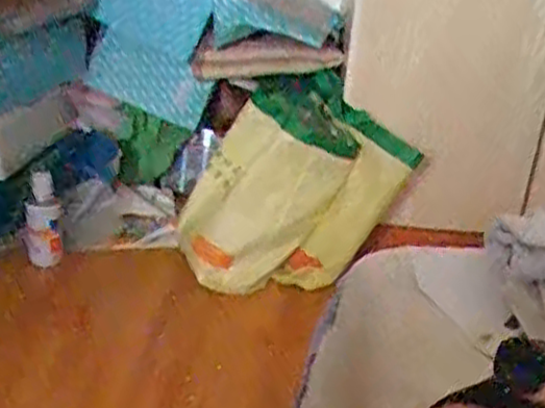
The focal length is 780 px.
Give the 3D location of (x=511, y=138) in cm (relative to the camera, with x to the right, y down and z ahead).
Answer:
(43.0, -11.7, 140.8)

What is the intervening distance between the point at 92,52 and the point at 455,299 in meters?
0.715

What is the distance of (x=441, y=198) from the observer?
1.443 metres

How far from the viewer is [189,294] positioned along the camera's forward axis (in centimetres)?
133.4

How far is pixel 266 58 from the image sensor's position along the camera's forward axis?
1.397 metres

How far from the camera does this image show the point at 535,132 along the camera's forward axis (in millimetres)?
1399

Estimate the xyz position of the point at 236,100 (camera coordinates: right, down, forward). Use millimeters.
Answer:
(-66, -187, 1401)

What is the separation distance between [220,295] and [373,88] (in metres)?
0.454

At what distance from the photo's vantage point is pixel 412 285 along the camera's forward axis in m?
0.793

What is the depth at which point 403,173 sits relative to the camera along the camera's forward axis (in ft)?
4.499

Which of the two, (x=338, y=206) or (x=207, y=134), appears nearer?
(x=338, y=206)

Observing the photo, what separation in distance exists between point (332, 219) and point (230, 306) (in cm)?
23.8

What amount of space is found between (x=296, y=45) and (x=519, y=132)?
1.415 ft

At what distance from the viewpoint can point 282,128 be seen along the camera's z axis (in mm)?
1339

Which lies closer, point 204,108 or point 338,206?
point 338,206

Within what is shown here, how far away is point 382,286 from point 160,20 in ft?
2.234

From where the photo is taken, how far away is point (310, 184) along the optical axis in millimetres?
1315

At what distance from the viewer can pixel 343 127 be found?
4.471 feet

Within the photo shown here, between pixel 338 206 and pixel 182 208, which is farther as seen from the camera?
pixel 182 208

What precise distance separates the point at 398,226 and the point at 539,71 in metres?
0.366

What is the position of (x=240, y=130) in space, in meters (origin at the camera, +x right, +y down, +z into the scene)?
(-0.056, -0.127, 1.339)
